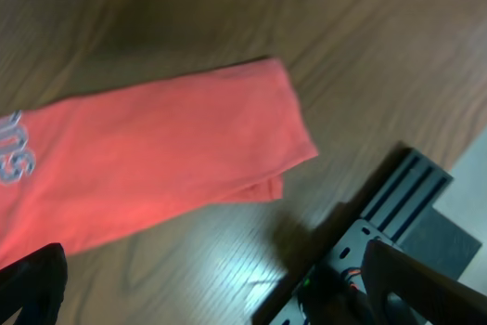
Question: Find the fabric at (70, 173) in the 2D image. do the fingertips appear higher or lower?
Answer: lower

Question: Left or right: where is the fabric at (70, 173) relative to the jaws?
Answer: left

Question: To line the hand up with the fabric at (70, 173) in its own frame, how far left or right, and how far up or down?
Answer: 184 millimetres to the left / 109 millimetres down

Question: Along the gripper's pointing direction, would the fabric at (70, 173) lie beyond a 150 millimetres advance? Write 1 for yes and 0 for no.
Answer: 1

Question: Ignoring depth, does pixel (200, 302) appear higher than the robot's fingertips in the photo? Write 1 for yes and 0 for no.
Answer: 0

